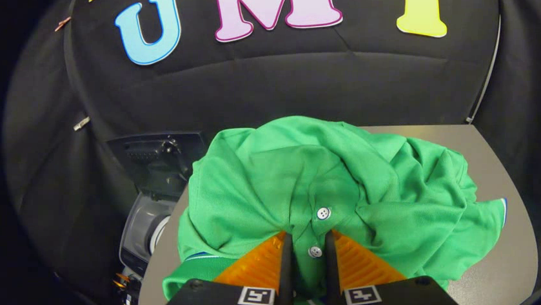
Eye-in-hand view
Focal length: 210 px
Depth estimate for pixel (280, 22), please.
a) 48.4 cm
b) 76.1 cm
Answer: a
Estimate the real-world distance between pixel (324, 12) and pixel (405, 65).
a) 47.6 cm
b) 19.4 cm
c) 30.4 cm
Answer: c
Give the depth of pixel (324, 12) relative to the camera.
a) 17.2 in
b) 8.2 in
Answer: a
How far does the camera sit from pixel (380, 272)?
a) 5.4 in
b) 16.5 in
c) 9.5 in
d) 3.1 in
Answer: d
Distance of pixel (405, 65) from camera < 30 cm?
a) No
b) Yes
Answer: a
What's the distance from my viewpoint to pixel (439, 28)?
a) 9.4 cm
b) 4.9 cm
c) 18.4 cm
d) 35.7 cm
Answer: d
